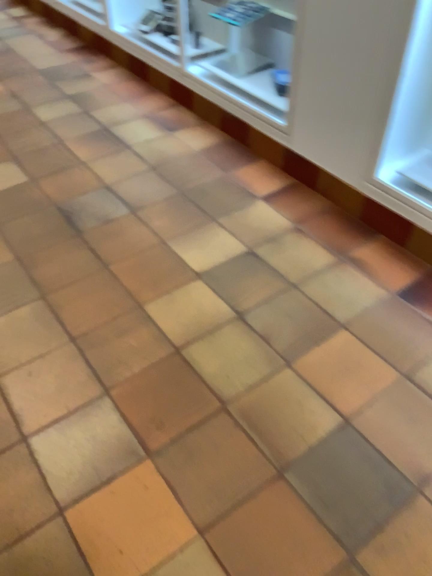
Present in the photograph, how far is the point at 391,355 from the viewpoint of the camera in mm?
1539

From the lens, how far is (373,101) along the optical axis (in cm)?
175

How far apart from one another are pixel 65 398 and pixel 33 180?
1.26m

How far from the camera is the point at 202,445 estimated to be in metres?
1.33

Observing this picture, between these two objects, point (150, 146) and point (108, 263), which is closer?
point (108, 263)

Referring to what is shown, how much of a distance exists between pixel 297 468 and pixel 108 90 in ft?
8.38

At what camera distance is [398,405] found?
141 centimetres

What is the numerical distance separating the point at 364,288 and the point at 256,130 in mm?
1038

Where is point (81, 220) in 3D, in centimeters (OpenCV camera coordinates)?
(-57, -26, 206)

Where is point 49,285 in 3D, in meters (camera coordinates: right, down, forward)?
(-0.61, 0.01, 1.78)

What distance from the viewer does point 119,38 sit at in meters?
3.17

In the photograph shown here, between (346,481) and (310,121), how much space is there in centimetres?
145

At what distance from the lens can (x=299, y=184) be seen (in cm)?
223

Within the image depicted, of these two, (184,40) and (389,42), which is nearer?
(389,42)

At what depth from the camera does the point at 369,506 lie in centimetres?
121

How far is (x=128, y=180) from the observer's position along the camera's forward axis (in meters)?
2.27

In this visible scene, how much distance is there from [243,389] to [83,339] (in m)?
0.55

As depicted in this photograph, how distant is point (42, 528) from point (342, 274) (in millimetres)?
1263

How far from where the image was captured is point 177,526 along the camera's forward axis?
118 centimetres

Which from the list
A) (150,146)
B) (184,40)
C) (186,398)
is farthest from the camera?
(184,40)

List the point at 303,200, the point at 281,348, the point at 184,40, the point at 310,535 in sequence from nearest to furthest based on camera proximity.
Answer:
the point at 310,535 < the point at 281,348 < the point at 303,200 < the point at 184,40

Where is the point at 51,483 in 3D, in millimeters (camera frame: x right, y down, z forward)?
(-424, 524, 1257)
